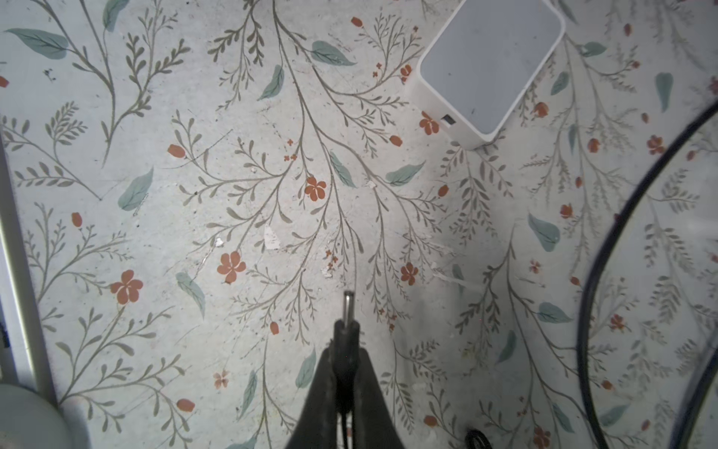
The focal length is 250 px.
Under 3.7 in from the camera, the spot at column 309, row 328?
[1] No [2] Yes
[1]
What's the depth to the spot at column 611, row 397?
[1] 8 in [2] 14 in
[1]
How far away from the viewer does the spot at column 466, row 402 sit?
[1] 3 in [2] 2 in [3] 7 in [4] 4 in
[3]
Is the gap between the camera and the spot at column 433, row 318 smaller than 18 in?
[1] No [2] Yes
[2]
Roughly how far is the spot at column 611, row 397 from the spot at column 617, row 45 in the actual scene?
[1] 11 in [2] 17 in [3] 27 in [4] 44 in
[1]
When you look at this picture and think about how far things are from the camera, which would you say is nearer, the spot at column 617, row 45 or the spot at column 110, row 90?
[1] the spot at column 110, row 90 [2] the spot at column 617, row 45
[1]
